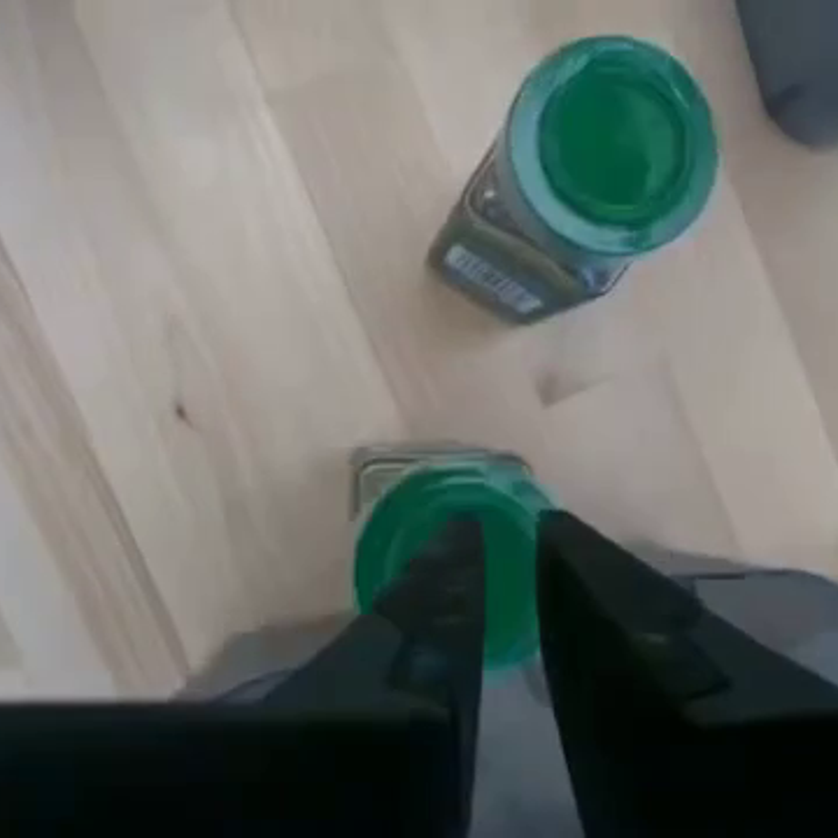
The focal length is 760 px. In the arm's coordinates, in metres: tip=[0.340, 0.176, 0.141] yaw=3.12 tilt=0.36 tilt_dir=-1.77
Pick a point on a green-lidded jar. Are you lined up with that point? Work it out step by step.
Green-lidded jar: at (594, 178)
Going straight down, the gripper lands at: (450, 470)
Error right in the image ~ 0.022 m
Error up in the image ~ 0.066 m
Image right, in the arm's axes = (cos(yaw), sin(yaw)) = (cos(3.12), sin(3.12)) = (-1.000, 0.022)
Image up, in the arm's axes = (-sin(yaw), cos(yaw)) = (-0.022, -1.000)
Move = error right * image right + error up * image up = 0.022 * (-1.000, 0.022) + 0.066 * (-0.022, -1.000) = (-0.023, -0.066) m
Goal = tip + move = (0.340, 0.176) + (-0.023, -0.066) = (0.317, 0.110) m
Length of the move = sqrt((-0.023)**2 + (-0.066)**2) = 0.070 m
Lined up (within 0.02 m)? 0.070 >= 0.02, so no
